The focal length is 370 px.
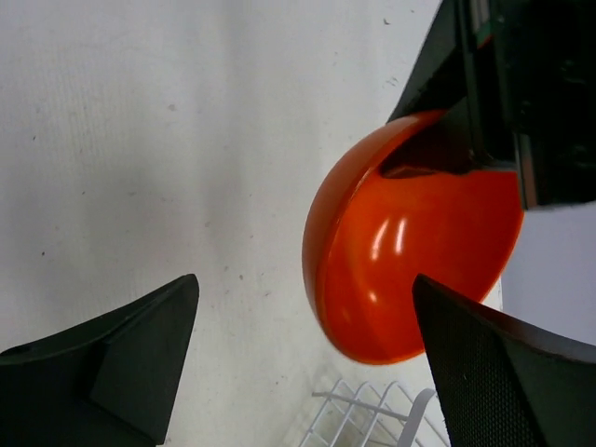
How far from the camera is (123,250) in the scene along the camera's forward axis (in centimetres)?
23.3

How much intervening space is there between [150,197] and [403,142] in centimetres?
17.8

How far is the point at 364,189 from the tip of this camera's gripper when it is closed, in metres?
0.054

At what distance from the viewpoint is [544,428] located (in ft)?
0.219

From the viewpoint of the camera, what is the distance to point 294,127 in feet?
1.078

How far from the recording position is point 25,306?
199 millimetres

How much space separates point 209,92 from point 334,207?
19.6cm

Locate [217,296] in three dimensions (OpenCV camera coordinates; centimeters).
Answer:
(-6.6, 5.1, 27.7)

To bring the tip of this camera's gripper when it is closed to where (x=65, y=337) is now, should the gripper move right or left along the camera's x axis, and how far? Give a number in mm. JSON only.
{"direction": "left", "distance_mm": 53}

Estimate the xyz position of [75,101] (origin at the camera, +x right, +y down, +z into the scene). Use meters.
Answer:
(-0.137, -0.076, 0.216)

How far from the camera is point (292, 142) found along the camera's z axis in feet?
1.072

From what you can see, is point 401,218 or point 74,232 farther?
point 74,232

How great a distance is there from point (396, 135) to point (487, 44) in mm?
38

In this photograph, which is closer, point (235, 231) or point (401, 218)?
point (401, 218)

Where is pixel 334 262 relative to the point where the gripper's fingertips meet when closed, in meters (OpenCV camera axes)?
(0.015, -0.002, 0.025)

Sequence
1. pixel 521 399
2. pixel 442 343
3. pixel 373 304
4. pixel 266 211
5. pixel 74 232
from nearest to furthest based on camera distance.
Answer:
pixel 521 399
pixel 442 343
pixel 373 304
pixel 74 232
pixel 266 211

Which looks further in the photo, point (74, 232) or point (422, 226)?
point (74, 232)

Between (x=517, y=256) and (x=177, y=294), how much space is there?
0.656 meters

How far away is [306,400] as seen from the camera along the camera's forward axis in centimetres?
33.3

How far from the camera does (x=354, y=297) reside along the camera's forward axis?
18.0 cm

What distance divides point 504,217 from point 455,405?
0.326 ft

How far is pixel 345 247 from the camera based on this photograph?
0.180 metres

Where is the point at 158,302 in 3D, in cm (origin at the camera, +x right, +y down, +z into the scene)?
(-4.4, 2.2, 11.0)

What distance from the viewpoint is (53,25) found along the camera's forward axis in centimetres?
21.0

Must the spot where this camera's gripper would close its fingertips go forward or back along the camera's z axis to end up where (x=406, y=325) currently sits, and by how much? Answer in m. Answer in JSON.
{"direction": "forward", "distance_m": 0.034}

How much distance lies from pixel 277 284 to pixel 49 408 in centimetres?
25.1

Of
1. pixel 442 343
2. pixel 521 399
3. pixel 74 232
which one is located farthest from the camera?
pixel 74 232
